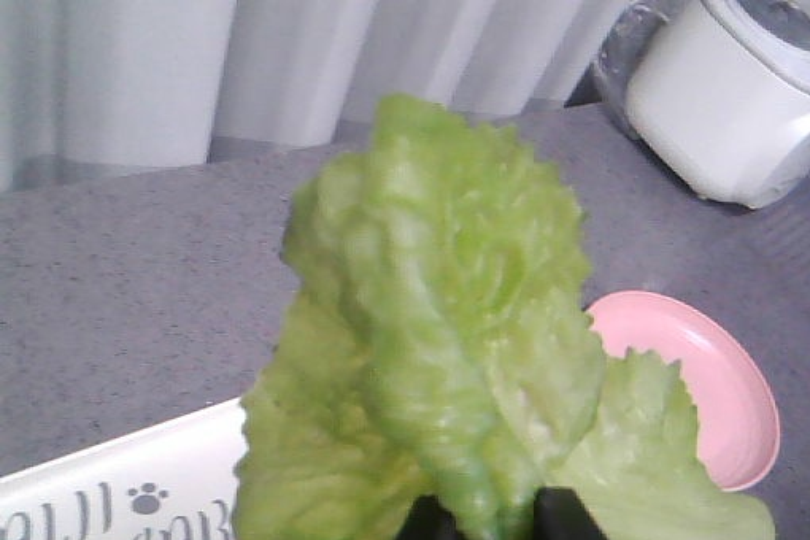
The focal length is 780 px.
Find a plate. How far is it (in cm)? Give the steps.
Position in the image: (739, 420)
Edges: (626, 290), (771, 465)
Span in the image = √((771 − 626)² + (465 − 290)²) = 227 px
True span ≈ 19.2 cm
Depth = focal length × true span / span in the image = 780 × 19.2 / 227 = 66.0 cm
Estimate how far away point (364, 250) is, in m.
0.111
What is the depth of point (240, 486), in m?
0.124
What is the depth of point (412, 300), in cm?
10.8
